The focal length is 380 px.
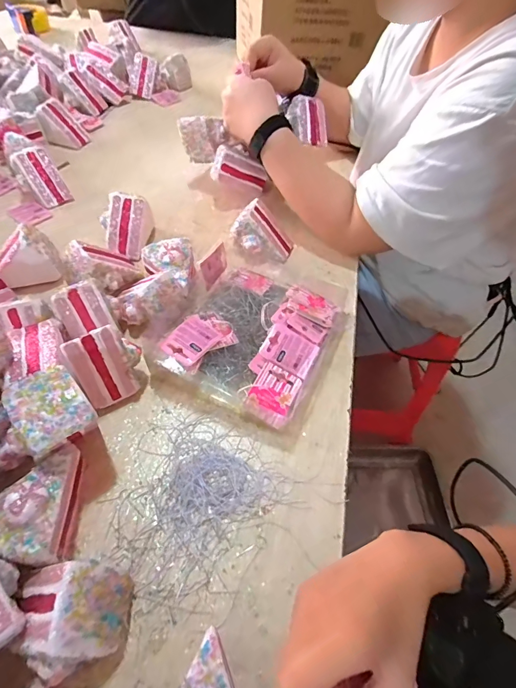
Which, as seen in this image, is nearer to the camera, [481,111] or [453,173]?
[481,111]

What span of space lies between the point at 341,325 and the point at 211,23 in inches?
44.61

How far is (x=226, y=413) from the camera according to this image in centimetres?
39.7

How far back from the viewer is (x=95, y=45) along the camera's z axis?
823 mm

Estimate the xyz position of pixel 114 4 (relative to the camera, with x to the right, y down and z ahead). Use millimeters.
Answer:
(-493, -1168, 1294)

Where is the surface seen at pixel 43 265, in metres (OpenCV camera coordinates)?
(-0.269, -0.098, 0.470)

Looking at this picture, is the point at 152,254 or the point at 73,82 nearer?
the point at 152,254

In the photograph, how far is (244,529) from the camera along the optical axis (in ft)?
1.081

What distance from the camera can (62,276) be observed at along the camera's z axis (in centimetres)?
48.6

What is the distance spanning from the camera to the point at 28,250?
450 millimetres

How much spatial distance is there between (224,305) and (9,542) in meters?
0.302

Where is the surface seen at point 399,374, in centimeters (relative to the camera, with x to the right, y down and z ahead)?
(41.7, 9.2, 111.2)

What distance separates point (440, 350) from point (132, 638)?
811mm

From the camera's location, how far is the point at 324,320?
45.7cm

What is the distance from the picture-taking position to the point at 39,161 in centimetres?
57.7

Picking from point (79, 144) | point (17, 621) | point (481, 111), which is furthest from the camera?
point (79, 144)

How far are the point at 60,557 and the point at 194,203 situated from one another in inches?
20.33

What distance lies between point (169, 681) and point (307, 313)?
35.6 centimetres

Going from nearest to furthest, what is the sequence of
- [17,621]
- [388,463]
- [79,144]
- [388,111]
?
[17,621], [388,111], [79,144], [388,463]

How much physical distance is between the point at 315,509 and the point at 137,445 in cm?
18.0

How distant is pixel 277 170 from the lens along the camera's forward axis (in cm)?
52.7

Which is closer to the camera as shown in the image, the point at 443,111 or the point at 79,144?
the point at 443,111

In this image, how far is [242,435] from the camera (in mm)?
383
